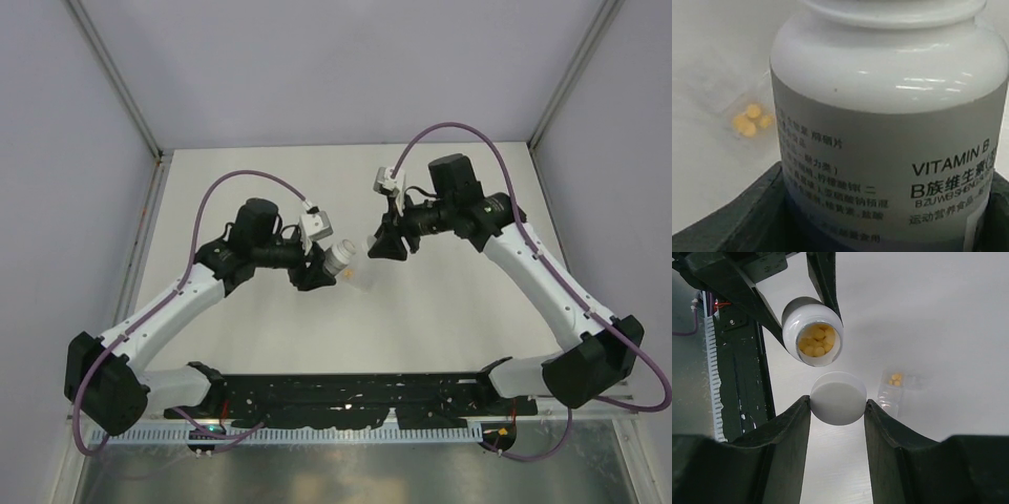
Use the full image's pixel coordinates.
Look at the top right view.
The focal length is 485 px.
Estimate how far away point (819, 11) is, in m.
0.084
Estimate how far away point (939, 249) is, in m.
0.104
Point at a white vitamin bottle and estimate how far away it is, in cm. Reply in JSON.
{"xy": [887, 113], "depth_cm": 8.3}
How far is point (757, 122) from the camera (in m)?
0.338
